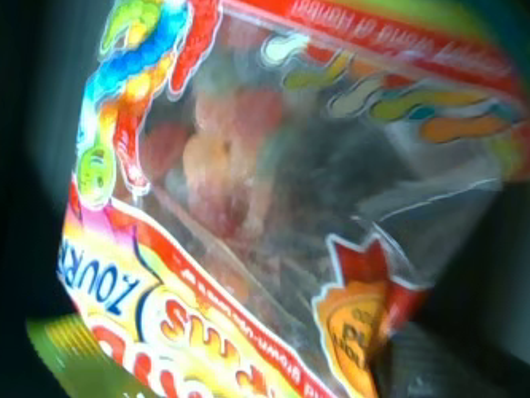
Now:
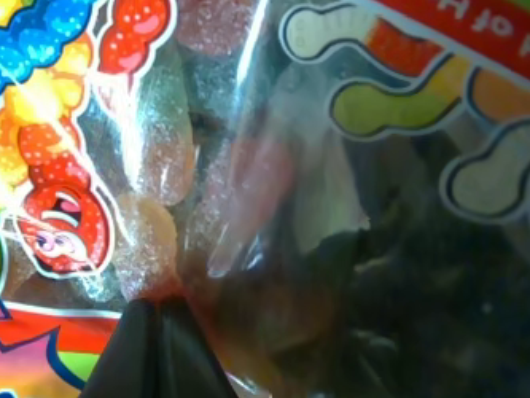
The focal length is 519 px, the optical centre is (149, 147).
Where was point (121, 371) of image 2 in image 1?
on the gripper
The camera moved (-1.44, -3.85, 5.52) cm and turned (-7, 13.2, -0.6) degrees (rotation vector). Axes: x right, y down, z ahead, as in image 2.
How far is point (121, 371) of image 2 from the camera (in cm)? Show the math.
In image 1: it moves with the camera, so can't triangulate
Depth by eye ≈ 6.8 cm
